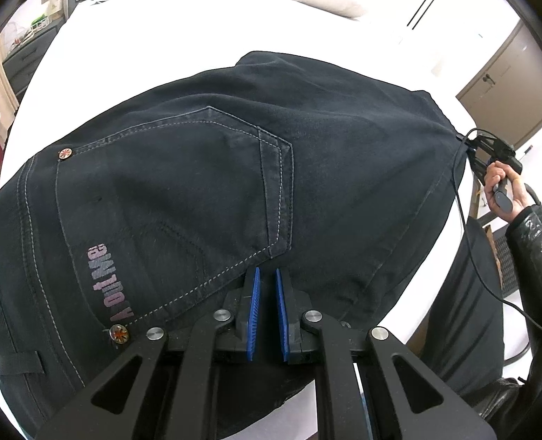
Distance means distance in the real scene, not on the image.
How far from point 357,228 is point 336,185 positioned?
1.49 inches

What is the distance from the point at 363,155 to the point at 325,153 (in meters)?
0.042

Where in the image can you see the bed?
(161, 46)

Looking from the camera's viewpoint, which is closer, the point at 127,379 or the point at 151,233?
the point at 127,379

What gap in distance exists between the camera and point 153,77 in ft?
0.600

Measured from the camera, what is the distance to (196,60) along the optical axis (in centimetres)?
21.1

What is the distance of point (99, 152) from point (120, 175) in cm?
3.5

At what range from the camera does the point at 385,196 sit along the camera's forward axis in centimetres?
17.9

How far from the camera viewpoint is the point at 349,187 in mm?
168

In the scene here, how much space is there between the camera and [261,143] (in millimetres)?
157

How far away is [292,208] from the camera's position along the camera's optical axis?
0.151m

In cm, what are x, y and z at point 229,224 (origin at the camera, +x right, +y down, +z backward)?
(-2.6, 0.2, -13.5)

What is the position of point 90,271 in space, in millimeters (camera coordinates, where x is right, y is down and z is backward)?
(-107, 30, -94)

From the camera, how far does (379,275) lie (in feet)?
0.513

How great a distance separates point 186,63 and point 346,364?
12.31 inches

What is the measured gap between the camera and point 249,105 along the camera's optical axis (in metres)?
0.167

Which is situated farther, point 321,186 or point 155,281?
point 321,186

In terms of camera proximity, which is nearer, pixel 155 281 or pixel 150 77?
pixel 155 281
